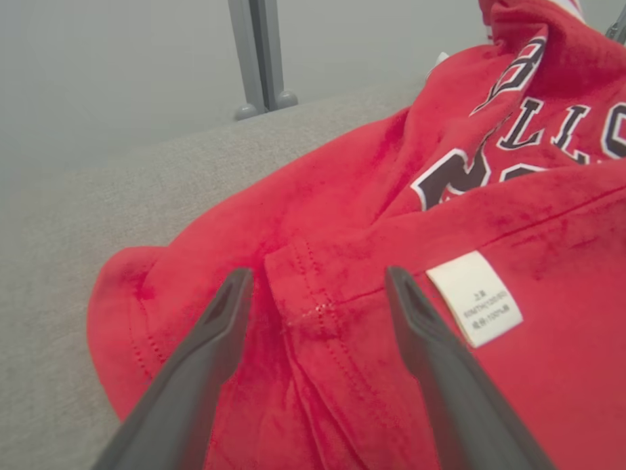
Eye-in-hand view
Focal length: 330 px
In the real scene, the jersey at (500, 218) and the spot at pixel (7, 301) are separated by twenty-three centimetres, point to point.
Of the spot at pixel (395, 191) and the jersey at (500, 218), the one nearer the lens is the jersey at (500, 218).
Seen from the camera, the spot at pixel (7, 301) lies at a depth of sixteen centimetres.
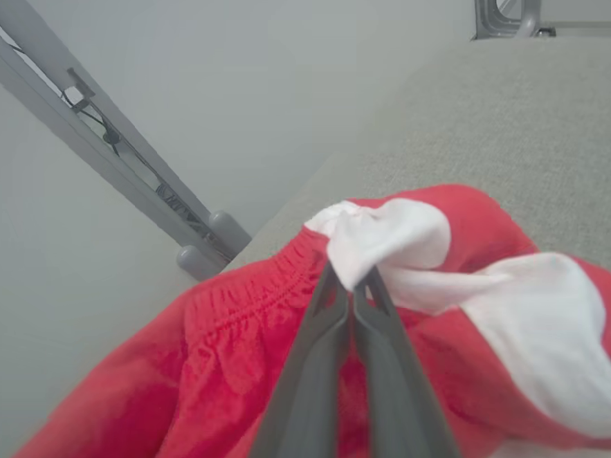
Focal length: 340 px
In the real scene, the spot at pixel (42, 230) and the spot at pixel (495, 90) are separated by fifty-two centimetres, point to point.
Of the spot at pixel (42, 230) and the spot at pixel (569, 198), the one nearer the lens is the spot at pixel (569, 198).
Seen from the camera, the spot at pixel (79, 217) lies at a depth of forty-six centimetres.
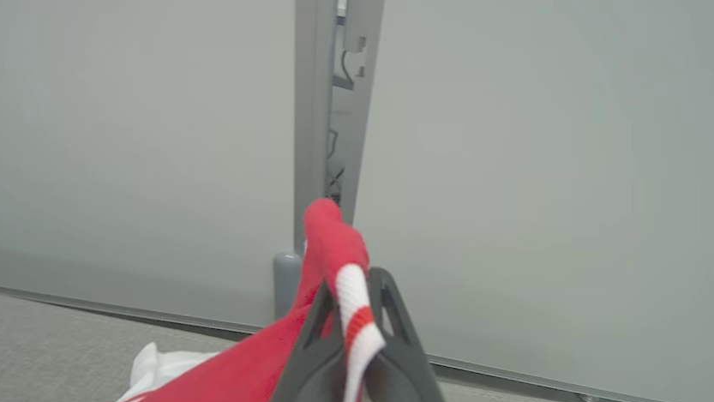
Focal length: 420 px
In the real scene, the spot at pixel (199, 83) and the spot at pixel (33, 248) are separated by thirty-eight centimetres, point to point.
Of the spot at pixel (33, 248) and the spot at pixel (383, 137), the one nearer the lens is the spot at pixel (383, 137).
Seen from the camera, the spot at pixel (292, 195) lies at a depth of forty-nine centimetres.
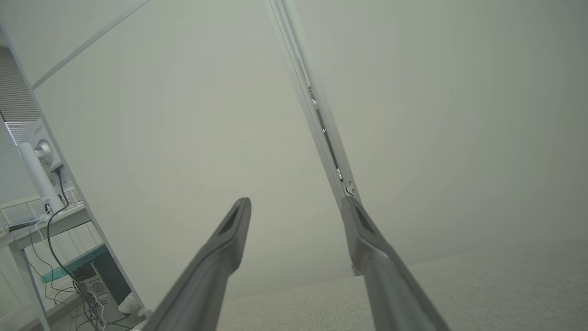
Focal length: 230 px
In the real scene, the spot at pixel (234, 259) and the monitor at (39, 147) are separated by one hundred fifty-three centimetres, point to point.
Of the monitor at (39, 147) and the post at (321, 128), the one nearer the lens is the post.
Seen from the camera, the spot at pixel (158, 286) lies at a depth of ninety-five centimetres.
